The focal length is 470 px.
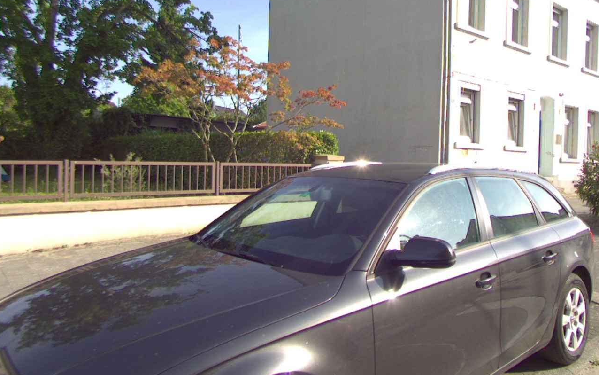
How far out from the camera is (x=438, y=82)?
11611 millimetres

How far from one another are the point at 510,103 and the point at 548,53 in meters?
2.52

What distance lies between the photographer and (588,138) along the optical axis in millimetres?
17149

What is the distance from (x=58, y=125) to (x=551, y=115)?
17741 mm

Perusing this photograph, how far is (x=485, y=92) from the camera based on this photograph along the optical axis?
42.0 feet

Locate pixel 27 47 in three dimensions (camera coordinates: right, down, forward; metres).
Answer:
(-9.36, -4.65, 16.05)

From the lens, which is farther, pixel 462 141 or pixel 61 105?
pixel 61 105

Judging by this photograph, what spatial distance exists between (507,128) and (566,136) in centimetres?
530

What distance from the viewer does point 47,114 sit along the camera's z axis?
56.9 ft

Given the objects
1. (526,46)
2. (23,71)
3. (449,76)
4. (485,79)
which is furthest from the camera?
(23,71)

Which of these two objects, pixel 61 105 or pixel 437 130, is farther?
pixel 61 105

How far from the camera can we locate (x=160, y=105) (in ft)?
96.3

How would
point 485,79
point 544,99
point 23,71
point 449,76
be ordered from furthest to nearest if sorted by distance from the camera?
1. point 23,71
2. point 544,99
3. point 485,79
4. point 449,76

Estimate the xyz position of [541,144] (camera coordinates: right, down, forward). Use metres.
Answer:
(7.96, -1.37, 15.05)

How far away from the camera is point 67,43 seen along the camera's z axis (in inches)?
677

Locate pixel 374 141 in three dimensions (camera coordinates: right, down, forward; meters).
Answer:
(2.19, -1.29, 13.37)

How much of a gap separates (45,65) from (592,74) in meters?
20.3

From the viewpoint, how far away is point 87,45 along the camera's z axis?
54.7ft

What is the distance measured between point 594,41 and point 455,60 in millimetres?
9697

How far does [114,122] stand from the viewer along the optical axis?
21.5m

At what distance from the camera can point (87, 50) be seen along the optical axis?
16.5 meters

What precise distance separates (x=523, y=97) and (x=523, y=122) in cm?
77

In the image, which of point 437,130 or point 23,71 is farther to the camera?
point 23,71
